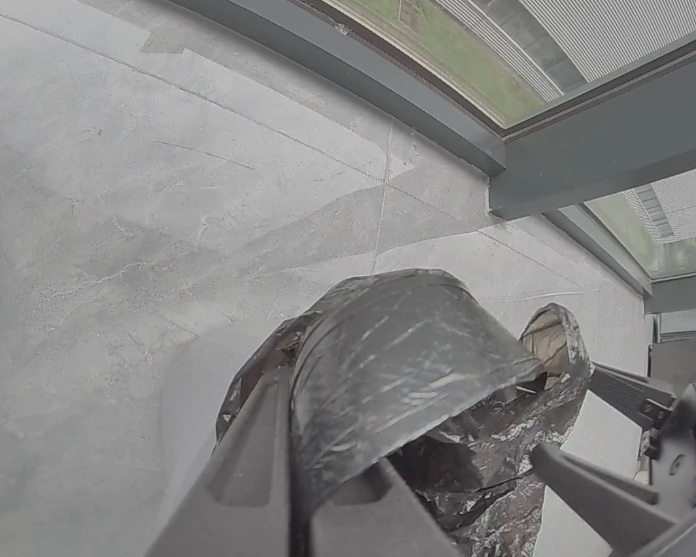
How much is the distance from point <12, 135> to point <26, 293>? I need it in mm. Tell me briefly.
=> About 163 mm.
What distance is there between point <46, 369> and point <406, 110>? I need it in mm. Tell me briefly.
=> 573 mm
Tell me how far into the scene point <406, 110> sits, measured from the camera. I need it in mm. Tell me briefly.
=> Point <406, 110> sits about 490 mm away.
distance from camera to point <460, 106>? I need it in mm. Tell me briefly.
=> 544 mm or so.
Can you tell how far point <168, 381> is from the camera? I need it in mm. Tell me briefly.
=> Roughly 313 mm.
